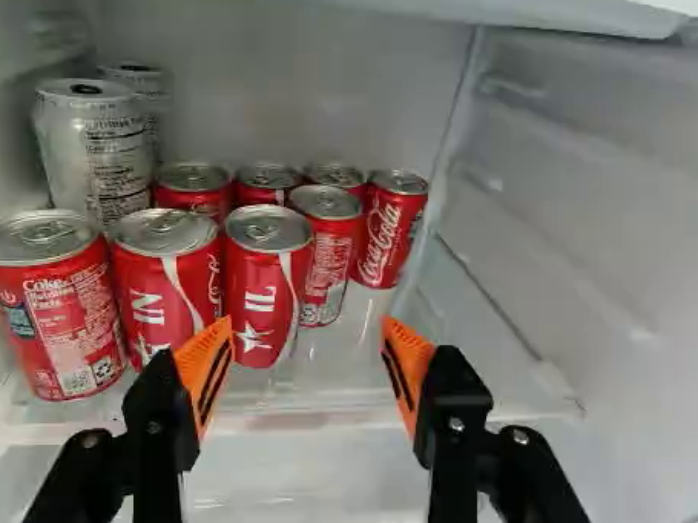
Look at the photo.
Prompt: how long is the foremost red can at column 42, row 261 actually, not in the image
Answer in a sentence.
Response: The real-world length of the foremost red can at column 42, row 261 comes to approximately 109 mm.

